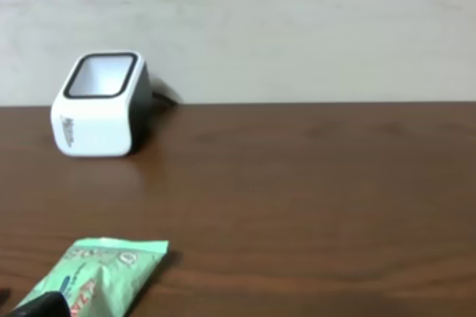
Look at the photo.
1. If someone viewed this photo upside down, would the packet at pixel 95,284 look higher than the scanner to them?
Yes.
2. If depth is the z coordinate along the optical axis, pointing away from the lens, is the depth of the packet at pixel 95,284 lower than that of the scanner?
Yes.
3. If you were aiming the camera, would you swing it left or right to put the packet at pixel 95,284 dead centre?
Left.
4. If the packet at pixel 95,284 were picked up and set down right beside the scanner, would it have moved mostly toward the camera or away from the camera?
Away from the camera.
